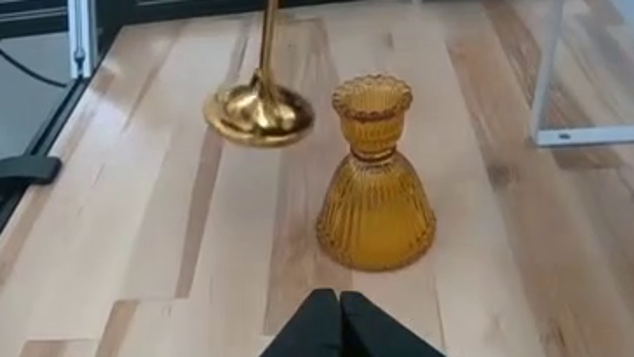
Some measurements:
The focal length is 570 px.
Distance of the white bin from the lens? There isn't a white bin in this view.
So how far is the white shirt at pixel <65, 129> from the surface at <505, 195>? This image doesn't seem to have a white shirt in it.
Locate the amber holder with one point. <375, 178>
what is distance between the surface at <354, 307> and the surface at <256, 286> In the real scene, the surface at <354, 307> and the surface at <256, 286> are separated by 21.9 centimeters, point to point.
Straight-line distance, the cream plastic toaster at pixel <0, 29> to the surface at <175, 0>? This photo doesn't show any cream plastic toaster.
